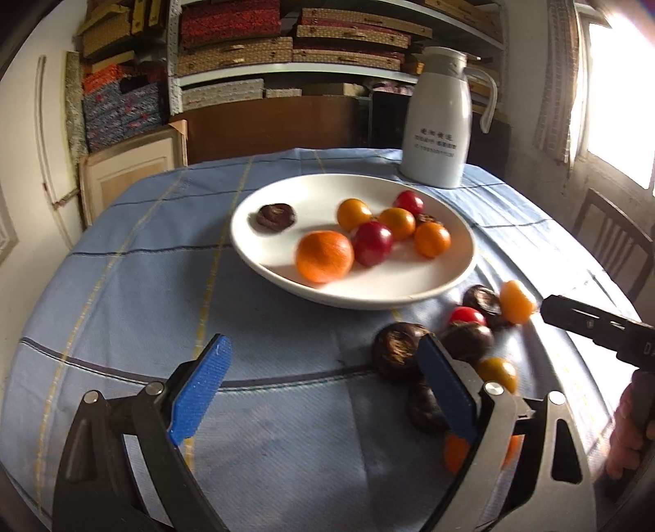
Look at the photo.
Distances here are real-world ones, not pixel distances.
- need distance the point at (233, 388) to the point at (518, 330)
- 24 cm
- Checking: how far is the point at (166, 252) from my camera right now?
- 26 cm
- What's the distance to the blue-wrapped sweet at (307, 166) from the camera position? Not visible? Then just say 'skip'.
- skip
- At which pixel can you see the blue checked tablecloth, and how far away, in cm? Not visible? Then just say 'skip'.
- (143, 287), 21 cm
